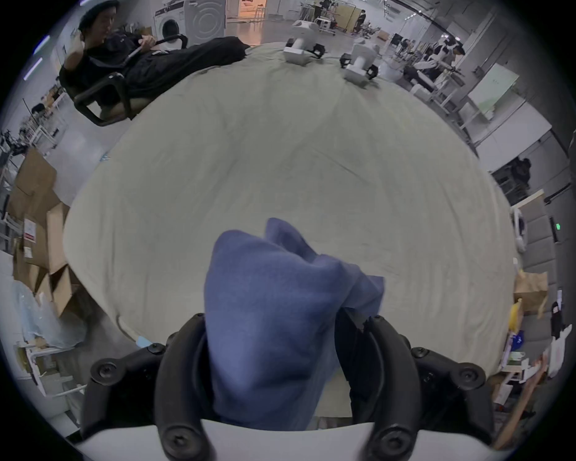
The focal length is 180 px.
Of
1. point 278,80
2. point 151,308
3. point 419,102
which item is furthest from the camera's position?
point 419,102

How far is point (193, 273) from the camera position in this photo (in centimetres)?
16.9

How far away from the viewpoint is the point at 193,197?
19.7 cm

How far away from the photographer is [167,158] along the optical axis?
0.208 metres

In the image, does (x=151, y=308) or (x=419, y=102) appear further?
(x=419, y=102)

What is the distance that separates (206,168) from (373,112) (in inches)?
15.75

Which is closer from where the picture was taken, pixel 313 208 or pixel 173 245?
pixel 173 245

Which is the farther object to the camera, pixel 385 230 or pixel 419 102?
pixel 419 102

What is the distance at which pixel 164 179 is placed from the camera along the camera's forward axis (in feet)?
0.648

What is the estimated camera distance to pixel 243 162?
0.740 feet

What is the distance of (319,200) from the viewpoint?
226 millimetres

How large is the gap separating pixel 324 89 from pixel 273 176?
1.026 feet

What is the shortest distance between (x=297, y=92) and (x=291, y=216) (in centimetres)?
30.2

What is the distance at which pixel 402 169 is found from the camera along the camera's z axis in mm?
282

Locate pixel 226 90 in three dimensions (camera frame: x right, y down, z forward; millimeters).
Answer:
(-132, -302, 284)

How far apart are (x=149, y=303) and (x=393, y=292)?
30.7 centimetres

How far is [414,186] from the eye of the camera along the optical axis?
0.274 metres

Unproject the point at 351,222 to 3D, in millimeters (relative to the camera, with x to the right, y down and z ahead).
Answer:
(84, -11, 224)

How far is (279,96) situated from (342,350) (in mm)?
408

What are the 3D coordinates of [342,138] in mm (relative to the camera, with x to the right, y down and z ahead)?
(95, -164, 276)

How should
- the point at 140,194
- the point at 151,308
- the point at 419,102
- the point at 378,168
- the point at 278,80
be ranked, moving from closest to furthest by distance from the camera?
1. the point at 151,308
2. the point at 140,194
3. the point at 378,168
4. the point at 278,80
5. the point at 419,102

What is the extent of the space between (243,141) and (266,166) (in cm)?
6.1

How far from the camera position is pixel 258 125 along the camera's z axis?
10.03 inches
